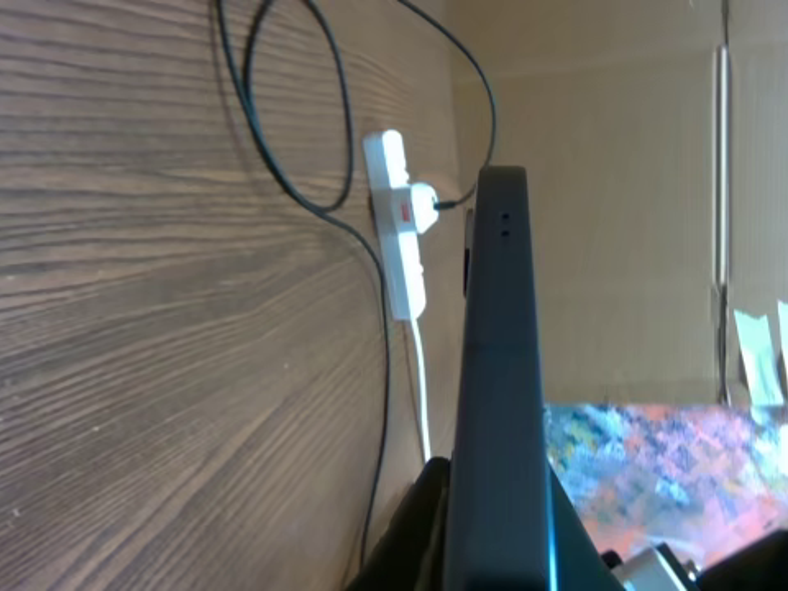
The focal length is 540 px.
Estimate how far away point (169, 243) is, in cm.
29.2
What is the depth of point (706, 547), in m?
1.07
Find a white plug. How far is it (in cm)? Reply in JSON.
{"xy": [403, 202], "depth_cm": 55.3}
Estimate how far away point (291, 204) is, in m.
0.42
